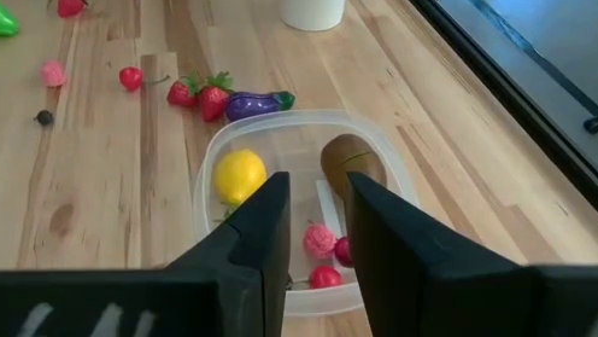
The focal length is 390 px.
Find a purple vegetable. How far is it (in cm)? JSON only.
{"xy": [247, 103], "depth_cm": 40.6}
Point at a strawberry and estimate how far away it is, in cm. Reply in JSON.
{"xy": [215, 93], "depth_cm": 41.2}
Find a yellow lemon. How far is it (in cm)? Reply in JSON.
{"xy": [239, 172], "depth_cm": 33.4}
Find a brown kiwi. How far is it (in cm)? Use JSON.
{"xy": [349, 155], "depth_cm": 33.6}
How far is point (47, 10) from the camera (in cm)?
55.7
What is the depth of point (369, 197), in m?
0.086
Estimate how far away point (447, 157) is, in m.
0.405
